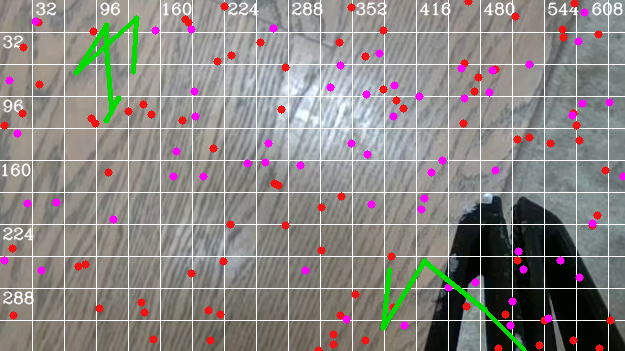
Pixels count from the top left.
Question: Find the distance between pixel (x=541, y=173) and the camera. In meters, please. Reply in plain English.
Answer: About 0.510 metres from the camera.

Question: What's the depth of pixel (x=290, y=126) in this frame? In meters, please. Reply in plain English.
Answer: About 0.555 metres.

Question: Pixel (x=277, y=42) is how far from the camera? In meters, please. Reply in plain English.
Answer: I'd say 0.557 metres.

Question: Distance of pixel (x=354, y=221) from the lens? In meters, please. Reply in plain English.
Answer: It's about 0.546 metres away.

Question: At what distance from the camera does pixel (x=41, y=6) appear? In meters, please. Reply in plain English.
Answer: 0.596 metres or so.

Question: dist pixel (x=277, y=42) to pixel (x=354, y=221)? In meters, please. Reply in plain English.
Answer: About 0.152 metres, straight-line.

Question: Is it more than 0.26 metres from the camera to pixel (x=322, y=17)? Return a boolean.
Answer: true

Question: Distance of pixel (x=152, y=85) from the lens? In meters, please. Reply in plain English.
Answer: It's about 0.578 metres away.

